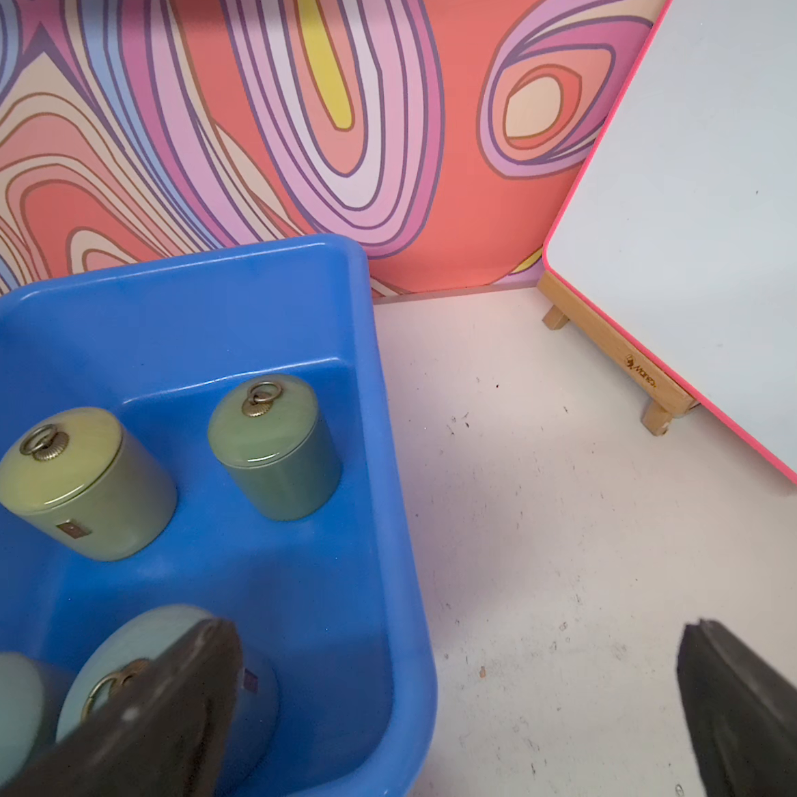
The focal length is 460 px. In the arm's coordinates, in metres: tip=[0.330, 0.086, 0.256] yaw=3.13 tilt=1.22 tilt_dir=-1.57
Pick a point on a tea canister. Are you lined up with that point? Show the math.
Tea canister: at (76, 479)
Spot straight below the gripper: (480, 778)
Offset right in the image ≈ -0.273 m
Offset up in the image ≈ 0.138 m
Image right, in the arm's axes = (cos(yaw), sin(yaw)) = (cos(3.13), sin(3.13)) = (-1.000, 0.012)
Image up, in the arm's axes = (-sin(yaw), cos(yaw)) = (-0.012, -1.000)
Move = offset right · image right + offset up · image up = -0.273 · (-1.000, 0.012) + 0.138 · (-0.012, -1.000) = (0.271, -0.141) m
New position = tip + move = (0.330, 0.086) + (0.271, -0.141) = (0.601, -0.055) m
Length of the move = √(0.271² + (-0.141)²) = 0.305 m
Lined up (within 0.02 m)? 0.305 ≥ 0.02, so no
